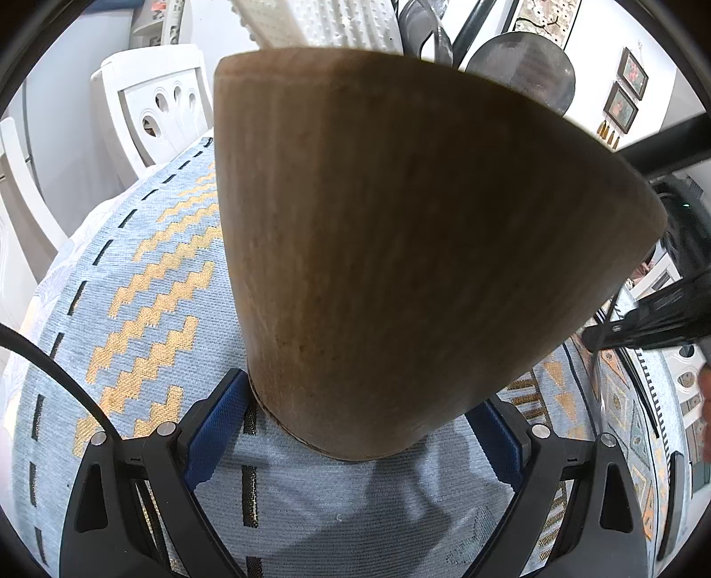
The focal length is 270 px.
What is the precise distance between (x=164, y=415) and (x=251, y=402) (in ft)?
0.14

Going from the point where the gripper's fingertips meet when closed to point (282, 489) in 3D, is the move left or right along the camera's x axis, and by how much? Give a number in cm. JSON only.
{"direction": "left", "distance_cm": 2.7}

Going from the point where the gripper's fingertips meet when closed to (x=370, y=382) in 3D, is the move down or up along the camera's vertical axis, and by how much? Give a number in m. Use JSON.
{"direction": "up", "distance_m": 0.018}

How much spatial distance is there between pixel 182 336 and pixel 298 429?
0.08m

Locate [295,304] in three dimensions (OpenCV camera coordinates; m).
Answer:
(-0.010, 0.001, 0.045)

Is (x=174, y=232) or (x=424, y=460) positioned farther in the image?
(x=174, y=232)

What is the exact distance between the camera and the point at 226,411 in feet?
0.28

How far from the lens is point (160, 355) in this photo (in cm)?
10.6

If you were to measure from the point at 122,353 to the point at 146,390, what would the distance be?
0.085 feet

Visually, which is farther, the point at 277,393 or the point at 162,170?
the point at 162,170

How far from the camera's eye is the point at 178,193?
0.19 meters

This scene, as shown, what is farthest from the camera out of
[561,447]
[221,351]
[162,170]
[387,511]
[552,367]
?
[162,170]

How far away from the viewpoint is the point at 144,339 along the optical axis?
0.11 metres

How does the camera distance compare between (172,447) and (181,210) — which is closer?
(172,447)

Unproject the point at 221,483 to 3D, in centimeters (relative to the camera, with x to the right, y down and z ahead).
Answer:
(-5.1, 7.2, 7.9)

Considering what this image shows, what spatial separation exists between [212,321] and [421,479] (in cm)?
12.6

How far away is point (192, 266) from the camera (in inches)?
5.73

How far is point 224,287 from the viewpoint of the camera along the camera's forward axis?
142 millimetres

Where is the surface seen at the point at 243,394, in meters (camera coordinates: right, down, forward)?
(-0.044, 0.038, 0.100)

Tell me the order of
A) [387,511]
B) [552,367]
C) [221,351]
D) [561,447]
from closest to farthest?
[561,447]
[387,511]
[221,351]
[552,367]

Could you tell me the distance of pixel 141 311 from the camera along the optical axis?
4.59 inches

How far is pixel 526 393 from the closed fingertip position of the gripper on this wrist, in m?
0.11

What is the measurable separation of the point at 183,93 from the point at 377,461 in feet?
2.04

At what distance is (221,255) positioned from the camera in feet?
0.51

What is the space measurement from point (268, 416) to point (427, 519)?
8.2 cm

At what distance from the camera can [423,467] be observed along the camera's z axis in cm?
10.2

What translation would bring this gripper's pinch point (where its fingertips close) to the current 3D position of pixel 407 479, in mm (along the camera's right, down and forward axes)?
(24, 43, -33)
